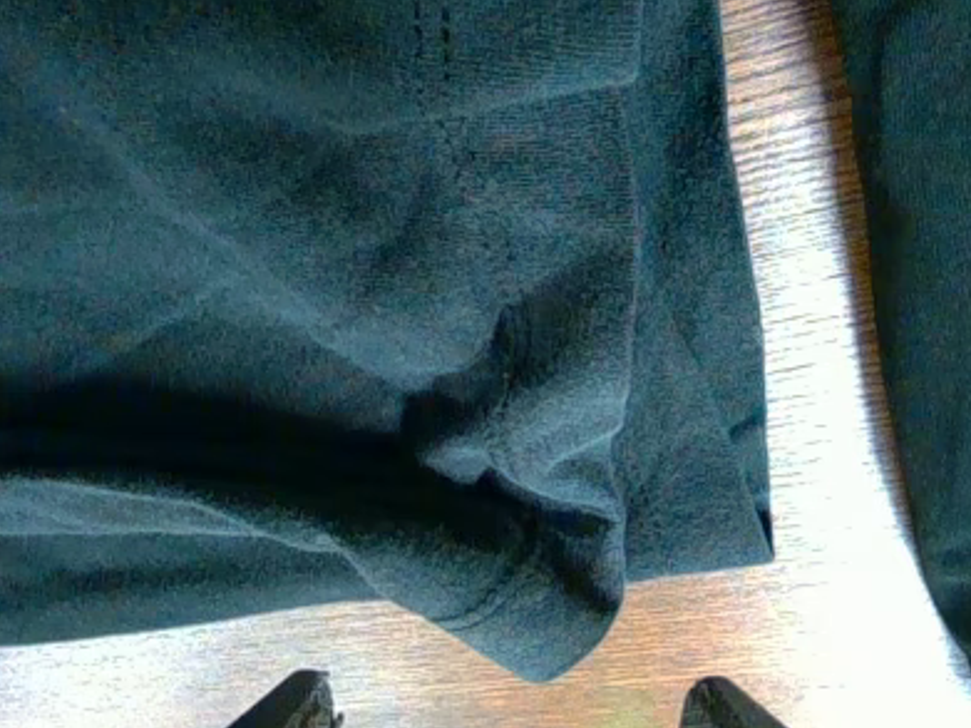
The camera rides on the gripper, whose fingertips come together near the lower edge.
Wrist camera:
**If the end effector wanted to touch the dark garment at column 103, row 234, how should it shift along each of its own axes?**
0.069 m to the left, 0.043 m up and 0.065 m forward

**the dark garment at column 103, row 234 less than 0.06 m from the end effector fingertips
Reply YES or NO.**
NO

